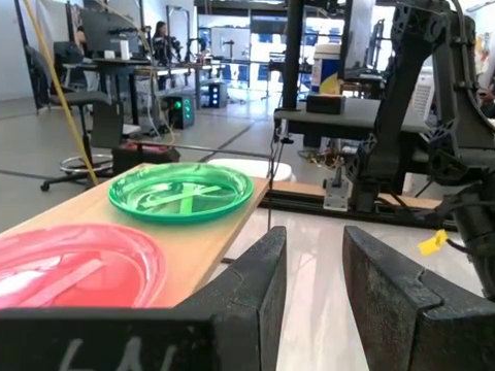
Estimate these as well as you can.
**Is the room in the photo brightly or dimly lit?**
brightly lit

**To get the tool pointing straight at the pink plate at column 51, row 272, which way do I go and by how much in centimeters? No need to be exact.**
left: 19 / down: 9

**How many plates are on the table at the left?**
two

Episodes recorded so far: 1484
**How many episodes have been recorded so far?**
1484 episodes

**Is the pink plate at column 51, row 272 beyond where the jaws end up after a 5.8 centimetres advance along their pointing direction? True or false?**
true

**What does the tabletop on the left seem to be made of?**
light wood

